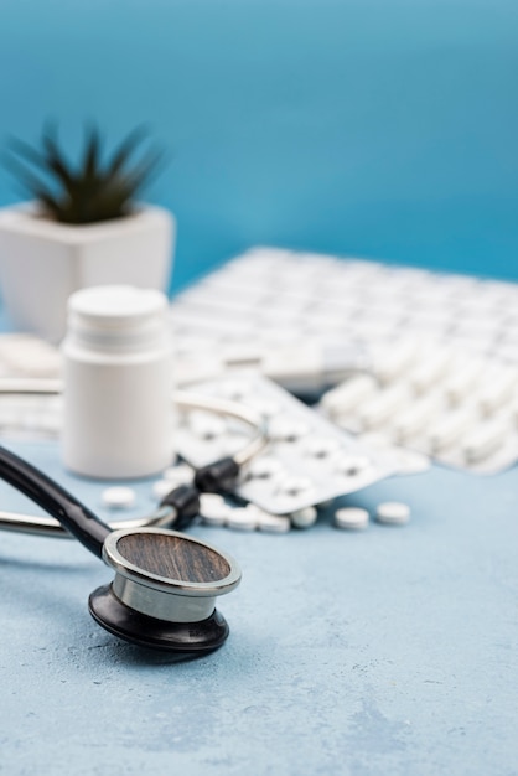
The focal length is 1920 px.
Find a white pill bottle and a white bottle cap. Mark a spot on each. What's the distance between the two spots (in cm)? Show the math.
White pill bottle: pixel (117, 382), depth ≈ 77.8 cm
White bottle cap: pixel (117, 317), depth ≈ 77.5 cm
Difference in the image plane ≈ 2.6 cm
Depth difference = 77.8 − 77.5 = 0.3 cm
Total distance = √(difference in the image plane² + depth difference²) = √(2.6² + 0.3²) = 2.6 cm
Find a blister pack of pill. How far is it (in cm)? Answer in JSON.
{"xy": [289, 446], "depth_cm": 80.2}
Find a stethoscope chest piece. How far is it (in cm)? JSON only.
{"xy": [164, 590], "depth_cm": 62.3}
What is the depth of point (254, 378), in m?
0.869
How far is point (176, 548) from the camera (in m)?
0.649
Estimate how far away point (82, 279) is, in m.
0.949
